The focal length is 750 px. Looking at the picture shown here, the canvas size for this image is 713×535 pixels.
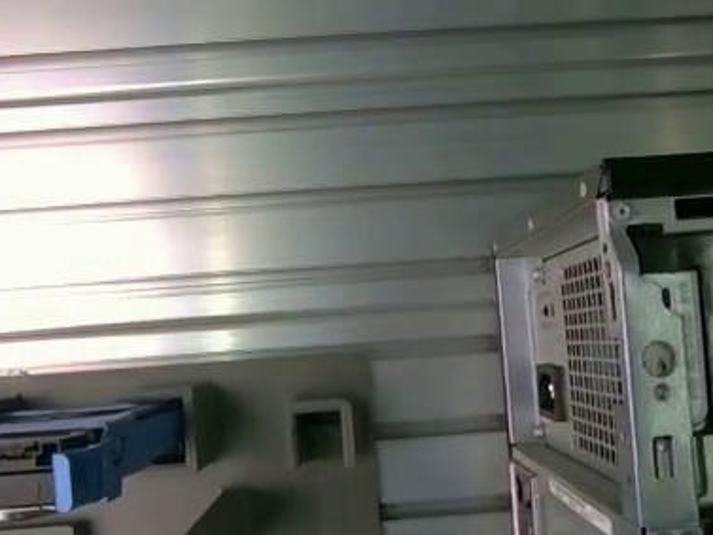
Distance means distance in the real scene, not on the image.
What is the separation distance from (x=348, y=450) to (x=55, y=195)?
0.20 meters

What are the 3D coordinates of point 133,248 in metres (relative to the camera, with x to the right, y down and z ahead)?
(-0.111, -0.009, 0.377)

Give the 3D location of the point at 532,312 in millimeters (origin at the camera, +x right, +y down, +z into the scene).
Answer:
(85, 22, 358)

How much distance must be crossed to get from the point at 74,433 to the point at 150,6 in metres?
0.24

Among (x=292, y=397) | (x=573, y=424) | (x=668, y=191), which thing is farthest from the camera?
(x=292, y=397)

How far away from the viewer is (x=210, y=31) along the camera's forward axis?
38.8cm

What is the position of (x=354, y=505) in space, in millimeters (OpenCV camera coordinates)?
(-1, 116, 360)

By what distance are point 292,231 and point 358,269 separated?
0.04m

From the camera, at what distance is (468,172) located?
381 millimetres

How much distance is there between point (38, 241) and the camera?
0.38 metres

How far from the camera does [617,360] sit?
8.25 inches

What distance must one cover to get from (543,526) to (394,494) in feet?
0.28

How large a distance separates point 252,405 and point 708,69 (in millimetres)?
290

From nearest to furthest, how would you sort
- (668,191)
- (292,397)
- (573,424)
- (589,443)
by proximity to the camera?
1. (668,191)
2. (589,443)
3. (573,424)
4. (292,397)

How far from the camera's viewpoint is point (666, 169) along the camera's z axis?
210 millimetres

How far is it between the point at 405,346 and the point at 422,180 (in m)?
0.08

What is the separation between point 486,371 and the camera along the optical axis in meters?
0.37

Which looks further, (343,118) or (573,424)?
(343,118)

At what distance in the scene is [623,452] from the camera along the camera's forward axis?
0.679ft

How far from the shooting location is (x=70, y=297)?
375 mm

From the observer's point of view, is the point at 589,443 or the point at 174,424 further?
the point at 174,424

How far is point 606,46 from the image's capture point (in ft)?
1.27
